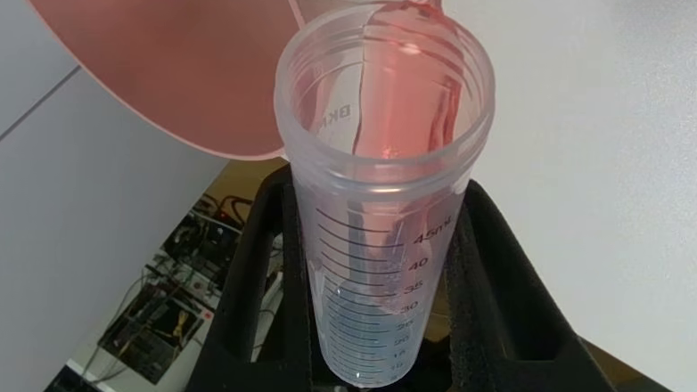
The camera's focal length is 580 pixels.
Need the camera-distance difference: pixel column 80, row 371 minus pixel column 72, row 10. Reply in plain English.
Along the depth axis, pixel column 80, row 371 lies beyond pixel column 72, row 10 by 2.066 metres.
Need the camera-distance difference: pixel column 518, row 211 minus pixel column 550, row 110. Reply in plain English.
Along the depth axis, pixel column 518, row 211 lies beyond pixel column 550, row 110 by 0.063 metres.
Need the camera-distance difference: pixel column 83, row 28 minus pixel column 686, row 72. Reply in plain English.
Along the depth axis, pixel column 83, row 28 lies beyond pixel column 686, row 72 by 0.050 metres.
What depth would a depth sensor at the camera report for pixel column 153, row 68? Reply in plain English.
The distance from the camera to pixel column 153, row 68 is 0.269 metres.
Find the real distance, not the image one, between pixel column 686, row 72 and pixel column 72, row 10. Reply in plain English.
Pixel column 686, row 72 and pixel column 72, row 10 sit about 0.248 metres from each other.
